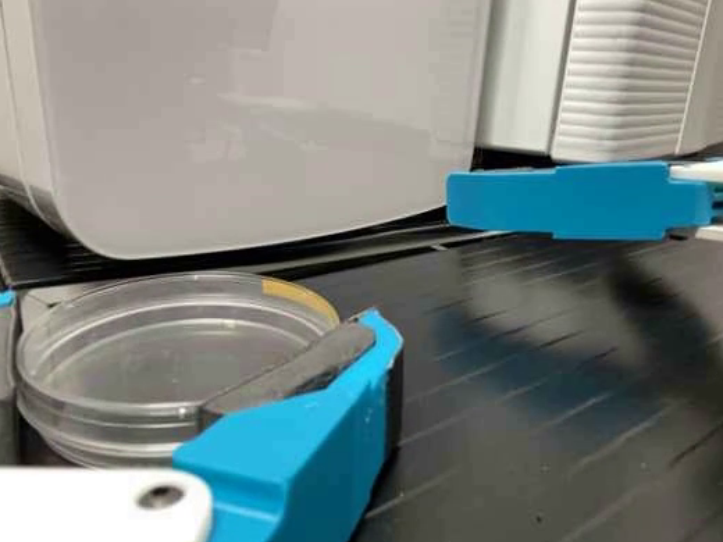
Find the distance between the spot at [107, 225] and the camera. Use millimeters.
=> 286mm.
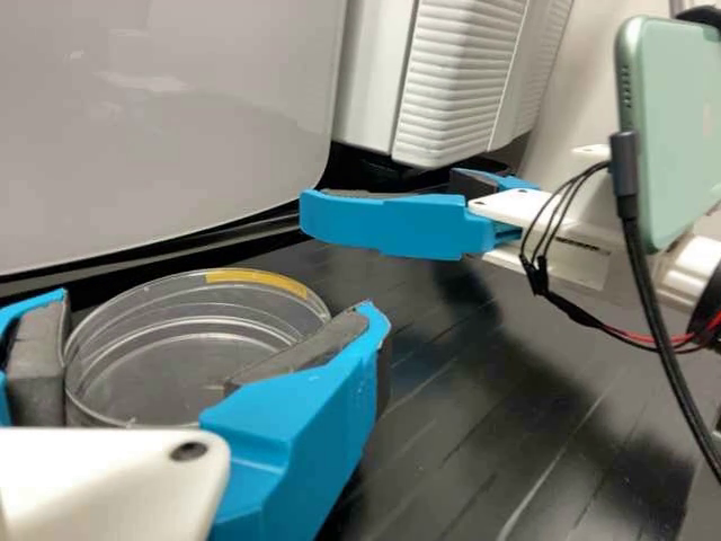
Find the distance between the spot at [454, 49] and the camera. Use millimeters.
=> 390mm.
